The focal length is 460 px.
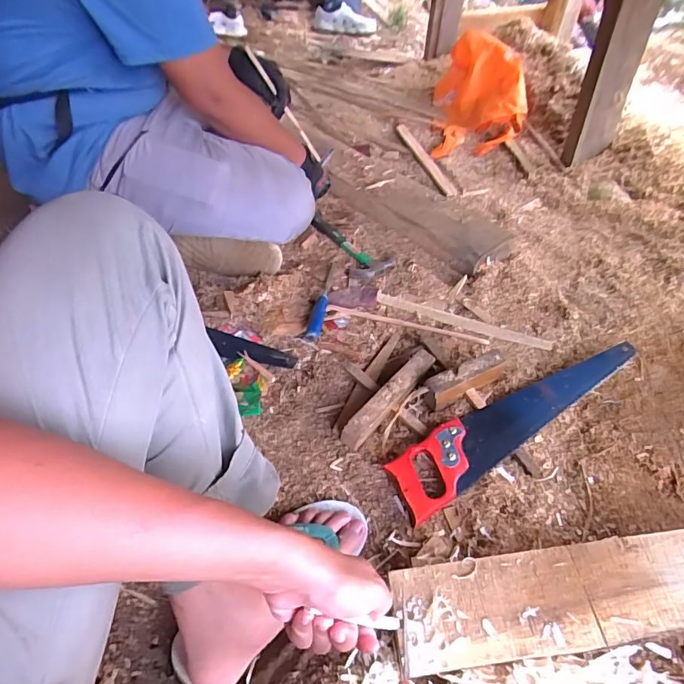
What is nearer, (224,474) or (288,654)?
(224,474)

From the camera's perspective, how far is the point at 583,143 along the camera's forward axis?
108.5 cm

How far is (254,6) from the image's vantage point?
215.4 cm

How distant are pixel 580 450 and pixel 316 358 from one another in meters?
0.42

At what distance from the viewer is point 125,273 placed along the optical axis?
0.35m

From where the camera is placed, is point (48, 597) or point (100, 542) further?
point (48, 597)

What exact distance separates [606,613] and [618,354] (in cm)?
39.0

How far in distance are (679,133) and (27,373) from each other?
131.8cm

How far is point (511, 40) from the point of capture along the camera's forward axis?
1326 millimetres

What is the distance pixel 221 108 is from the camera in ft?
2.75

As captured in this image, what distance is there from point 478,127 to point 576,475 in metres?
0.99

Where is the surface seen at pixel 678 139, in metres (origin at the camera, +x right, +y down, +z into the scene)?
(0.750, -0.451, 1.022)

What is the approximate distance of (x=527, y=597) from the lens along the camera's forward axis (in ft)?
1.61

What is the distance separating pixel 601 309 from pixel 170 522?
31.21 inches

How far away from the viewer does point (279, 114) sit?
1.02 m

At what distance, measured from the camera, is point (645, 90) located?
204.7 cm

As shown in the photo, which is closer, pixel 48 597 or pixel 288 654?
pixel 48 597

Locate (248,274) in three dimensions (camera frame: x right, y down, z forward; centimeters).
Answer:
(-19.2, -13.9, 94.5)

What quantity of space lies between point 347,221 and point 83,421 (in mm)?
778

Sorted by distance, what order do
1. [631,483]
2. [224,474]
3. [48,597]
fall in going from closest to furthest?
[48,597], [224,474], [631,483]

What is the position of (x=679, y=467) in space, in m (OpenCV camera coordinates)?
(0.455, 0.169, 0.618)

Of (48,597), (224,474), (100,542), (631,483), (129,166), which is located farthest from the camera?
(129,166)

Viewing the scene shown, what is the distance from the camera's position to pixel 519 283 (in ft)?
2.83
